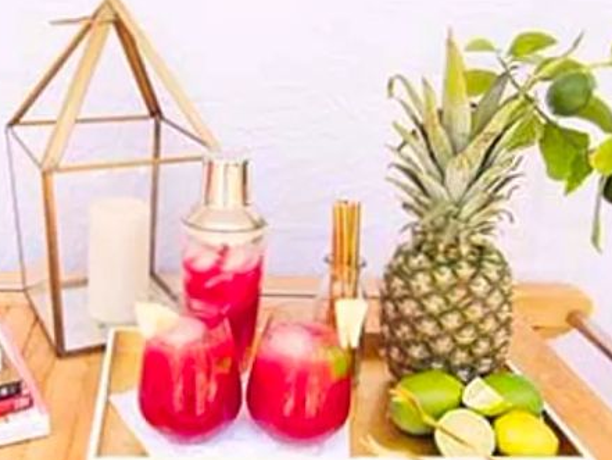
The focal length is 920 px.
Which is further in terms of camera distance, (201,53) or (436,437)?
(201,53)

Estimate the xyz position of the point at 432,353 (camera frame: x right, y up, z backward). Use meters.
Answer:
(0.12, -0.11, -0.86)

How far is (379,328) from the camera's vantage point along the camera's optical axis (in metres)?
0.99

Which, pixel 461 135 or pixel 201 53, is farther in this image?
pixel 201 53

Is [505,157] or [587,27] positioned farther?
[587,27]

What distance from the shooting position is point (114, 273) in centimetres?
97

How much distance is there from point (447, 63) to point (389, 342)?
0.88ft

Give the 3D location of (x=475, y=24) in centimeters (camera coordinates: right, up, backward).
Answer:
(20, 25, -112)

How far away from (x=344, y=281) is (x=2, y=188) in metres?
0.48

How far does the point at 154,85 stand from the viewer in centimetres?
108

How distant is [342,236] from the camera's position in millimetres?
874

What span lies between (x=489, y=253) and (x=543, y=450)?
19 centimetres

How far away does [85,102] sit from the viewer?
109cm

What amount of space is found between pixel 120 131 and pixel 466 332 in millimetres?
481

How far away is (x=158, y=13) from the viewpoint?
3.54ft

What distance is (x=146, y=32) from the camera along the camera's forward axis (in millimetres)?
1080

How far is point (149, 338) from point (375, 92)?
50cm

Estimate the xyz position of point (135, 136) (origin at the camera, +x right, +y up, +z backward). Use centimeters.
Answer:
(-20, 11, -109)

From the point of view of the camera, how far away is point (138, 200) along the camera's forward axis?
0.97 meters

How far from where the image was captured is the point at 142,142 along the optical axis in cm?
109

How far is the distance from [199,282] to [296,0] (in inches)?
15.6
